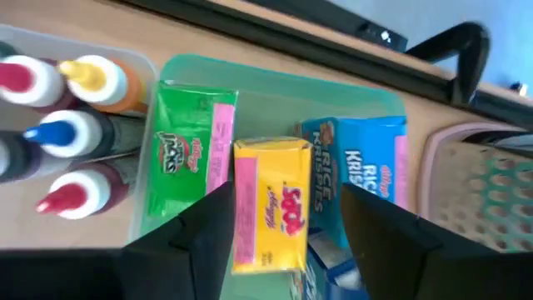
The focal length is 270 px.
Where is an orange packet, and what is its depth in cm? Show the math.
Location: (272, 159)
Edges: (271, 270), (272, 138)
Span in the image = √((272 - 271)² + (270 - 138)²) = 132 px
Physical span ≈ 6.9 cm
Depth = focal length · physical span / span in the image = 270 · 6.9 / 132 = 14.1 cm
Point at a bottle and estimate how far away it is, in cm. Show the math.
Location: (93, 187)
Edges: (82, 164), (95, 213)
Span in the image = √((95 - 82)² + (213 - 164)²) = 51 px
Physical span ≈ 3.1 cm
Depth = focal length · physical span / span in the image = 270 · 3.1 / 51 = 16.4 cm
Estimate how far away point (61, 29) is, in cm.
24.1
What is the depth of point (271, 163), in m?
0.14
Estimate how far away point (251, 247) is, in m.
0.14
